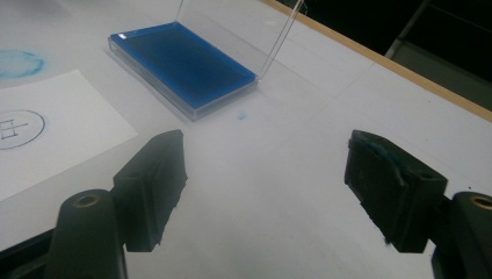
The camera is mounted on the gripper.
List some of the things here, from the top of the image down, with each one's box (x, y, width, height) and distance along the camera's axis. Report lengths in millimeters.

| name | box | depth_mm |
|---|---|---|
| blue ink pad | [109, 22, 149, 98] | 239 |
| white paper | [0, 71, 137, 130] | 184 |

